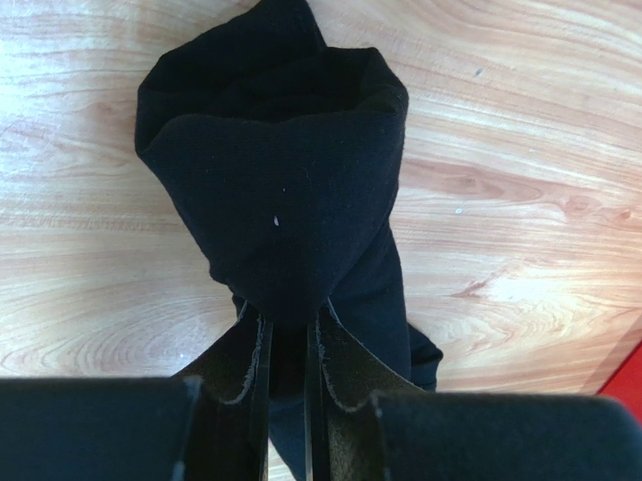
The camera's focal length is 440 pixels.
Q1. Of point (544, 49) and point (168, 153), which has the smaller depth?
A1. point (168, 153)

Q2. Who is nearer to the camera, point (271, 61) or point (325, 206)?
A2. point (325, 206)

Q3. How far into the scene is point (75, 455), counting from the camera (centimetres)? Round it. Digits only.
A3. 3

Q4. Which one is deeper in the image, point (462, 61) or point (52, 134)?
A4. point (462, 61)

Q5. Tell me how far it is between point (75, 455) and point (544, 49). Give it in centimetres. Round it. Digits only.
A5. 21

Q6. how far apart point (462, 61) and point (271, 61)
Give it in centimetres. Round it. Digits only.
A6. 8

